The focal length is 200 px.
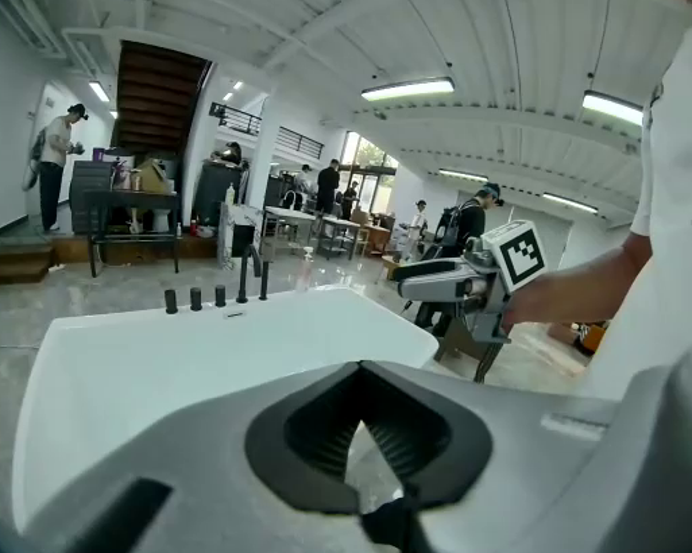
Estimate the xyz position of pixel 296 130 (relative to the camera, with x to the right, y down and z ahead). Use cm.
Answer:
(-214.5, -614.0, 729.3)

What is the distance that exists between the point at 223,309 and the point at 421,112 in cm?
352.9

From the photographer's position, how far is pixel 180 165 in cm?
250.2

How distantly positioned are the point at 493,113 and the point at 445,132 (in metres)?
1.291

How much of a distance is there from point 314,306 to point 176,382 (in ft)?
2.552

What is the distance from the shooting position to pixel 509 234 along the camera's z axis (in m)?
0.194

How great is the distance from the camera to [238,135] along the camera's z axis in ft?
21.323

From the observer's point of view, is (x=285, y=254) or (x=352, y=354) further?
(x=285, y=254)

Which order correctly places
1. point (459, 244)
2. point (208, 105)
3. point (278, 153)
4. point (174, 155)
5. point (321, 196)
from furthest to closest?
point (278, 153)
point (321, 196)
point (174, 155)
point (208, 105)
point (459, 244)

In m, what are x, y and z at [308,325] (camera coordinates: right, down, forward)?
(-0.218, 0.286, 1.161)

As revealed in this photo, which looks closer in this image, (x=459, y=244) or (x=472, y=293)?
(x=472, y=293)

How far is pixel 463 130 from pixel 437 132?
1.810 ft

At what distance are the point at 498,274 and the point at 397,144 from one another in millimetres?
5326

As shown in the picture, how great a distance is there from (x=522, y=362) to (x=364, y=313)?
2212 mm

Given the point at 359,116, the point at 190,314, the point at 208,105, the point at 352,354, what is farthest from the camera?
the point at 359,116

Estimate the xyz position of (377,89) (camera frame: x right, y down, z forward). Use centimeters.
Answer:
(36.5, -226.5, 190.3)

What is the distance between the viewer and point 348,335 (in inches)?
48.58

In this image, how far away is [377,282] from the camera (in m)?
3.469

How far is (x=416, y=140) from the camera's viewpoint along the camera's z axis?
3780 mm

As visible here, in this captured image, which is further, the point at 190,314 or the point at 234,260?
the point at 234,260

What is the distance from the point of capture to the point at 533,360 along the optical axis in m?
1.907

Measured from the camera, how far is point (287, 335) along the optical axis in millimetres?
1065

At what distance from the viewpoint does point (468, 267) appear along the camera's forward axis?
242mm
